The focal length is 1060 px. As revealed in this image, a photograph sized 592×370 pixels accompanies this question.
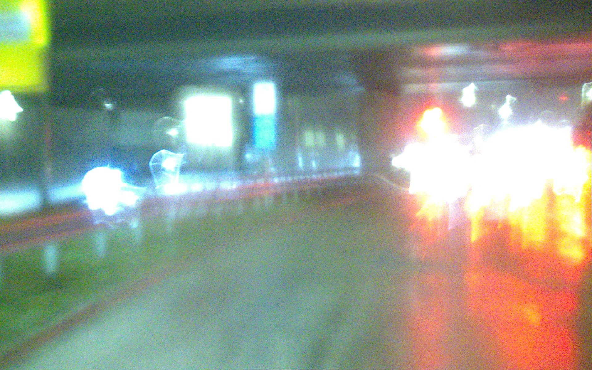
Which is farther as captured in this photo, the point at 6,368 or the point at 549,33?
the point at 549,33

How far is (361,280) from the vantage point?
14.0 metres

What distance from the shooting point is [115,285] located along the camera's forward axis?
39.3 ft

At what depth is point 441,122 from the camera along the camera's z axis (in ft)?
217

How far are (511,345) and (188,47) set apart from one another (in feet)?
92.4

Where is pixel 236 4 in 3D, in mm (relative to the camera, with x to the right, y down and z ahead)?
(-1571, -4851, 29141)

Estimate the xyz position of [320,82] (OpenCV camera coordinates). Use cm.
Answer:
(74, -271, 2920)

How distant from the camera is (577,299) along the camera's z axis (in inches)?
491

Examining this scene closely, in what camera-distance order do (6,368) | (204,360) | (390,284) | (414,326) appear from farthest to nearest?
(390,284), (414,326), (204,360), (6,368)

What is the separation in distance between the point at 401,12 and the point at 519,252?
15807 mm

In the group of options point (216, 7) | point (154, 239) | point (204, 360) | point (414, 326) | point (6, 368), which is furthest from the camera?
point (216, 7)

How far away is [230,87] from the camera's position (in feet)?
96.5

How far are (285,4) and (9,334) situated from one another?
21640mm

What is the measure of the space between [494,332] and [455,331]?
37cm

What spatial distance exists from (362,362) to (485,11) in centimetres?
2537

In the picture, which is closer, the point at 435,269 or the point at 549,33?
the point at 435,269

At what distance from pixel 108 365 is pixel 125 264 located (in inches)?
232

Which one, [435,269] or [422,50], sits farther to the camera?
[422,50]

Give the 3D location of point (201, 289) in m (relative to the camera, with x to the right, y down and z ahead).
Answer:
(-1.12, 1.31, 12.83)

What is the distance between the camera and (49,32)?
50.3 ft

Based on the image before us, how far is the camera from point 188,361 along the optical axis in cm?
831

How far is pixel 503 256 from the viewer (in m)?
17.4

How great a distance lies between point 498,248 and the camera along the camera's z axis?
18203mm
